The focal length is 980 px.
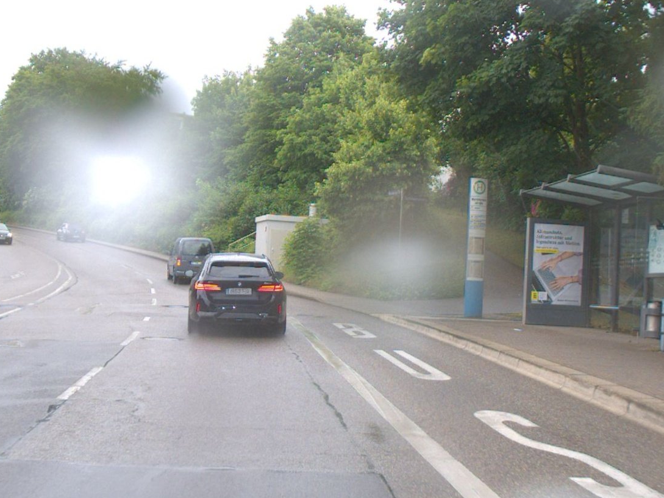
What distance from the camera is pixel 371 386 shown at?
39.5ft

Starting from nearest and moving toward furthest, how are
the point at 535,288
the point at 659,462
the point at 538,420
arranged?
the point at 659,462 → the point at 538,420 → the point at 535,288

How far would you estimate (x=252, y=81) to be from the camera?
65.6 m

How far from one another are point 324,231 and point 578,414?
33306 millimetres

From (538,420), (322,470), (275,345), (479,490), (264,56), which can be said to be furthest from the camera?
(264,56)

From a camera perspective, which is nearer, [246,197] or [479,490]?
[479,490]

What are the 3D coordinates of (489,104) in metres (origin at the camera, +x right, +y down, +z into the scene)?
(3.74, -3.29, 23.79)

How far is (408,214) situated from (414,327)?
1556 centimetres

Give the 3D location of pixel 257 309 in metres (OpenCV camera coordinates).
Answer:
(-1.36, 1.05, 17.78)

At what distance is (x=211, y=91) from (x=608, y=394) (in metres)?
66.8

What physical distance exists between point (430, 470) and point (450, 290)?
2595 centimetres

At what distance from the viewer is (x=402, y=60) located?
25.1 m

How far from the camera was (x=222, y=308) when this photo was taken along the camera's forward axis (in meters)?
17.6

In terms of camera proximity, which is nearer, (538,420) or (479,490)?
(479,490)

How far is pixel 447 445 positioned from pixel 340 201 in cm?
2947

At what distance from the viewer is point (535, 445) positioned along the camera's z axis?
8.56 m

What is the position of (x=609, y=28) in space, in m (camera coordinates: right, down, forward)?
(5.74, -4.35, 20.82)

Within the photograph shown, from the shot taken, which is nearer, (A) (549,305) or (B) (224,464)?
(B) (224,464)

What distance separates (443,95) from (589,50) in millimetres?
4276

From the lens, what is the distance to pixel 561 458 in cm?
803

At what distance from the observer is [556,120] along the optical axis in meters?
24.1

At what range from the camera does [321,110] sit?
57280mm

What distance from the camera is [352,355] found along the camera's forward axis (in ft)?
51.6
